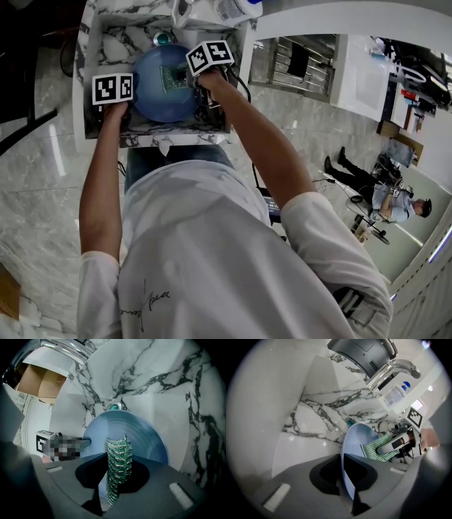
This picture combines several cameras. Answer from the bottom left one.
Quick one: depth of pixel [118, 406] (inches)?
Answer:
6.2 inches
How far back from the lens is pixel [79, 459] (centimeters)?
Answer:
6.1 centimeters
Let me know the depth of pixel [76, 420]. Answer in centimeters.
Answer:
24.4 centimeters
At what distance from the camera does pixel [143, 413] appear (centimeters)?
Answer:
11.0 centimeters
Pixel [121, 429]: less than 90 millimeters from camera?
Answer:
no
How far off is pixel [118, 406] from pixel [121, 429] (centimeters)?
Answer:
7.5 centimeters
